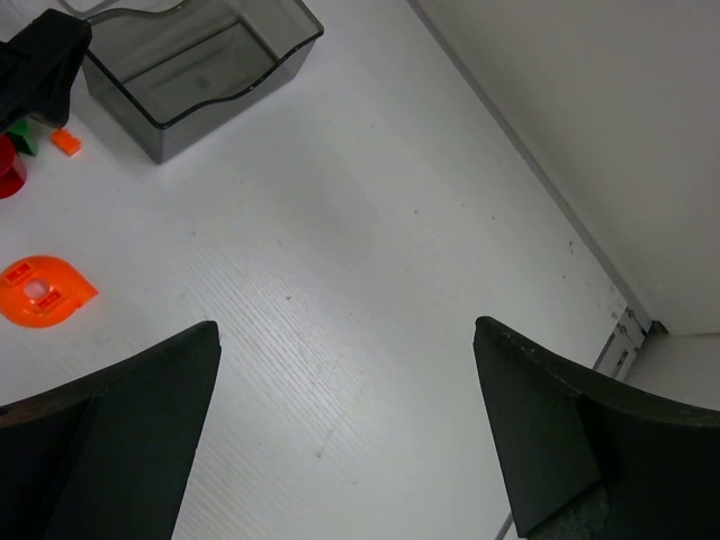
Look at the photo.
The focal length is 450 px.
To center on the grey bin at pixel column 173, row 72, the arm must translate left.
The approach-axis offset between the TCP and the grey bin is 0.270 meters.
The lateral move that lines the hand up with the small orange brick is 0.201 meters to the left.
The axial distance from the jaws to the small orange brick is 0.186 meters.
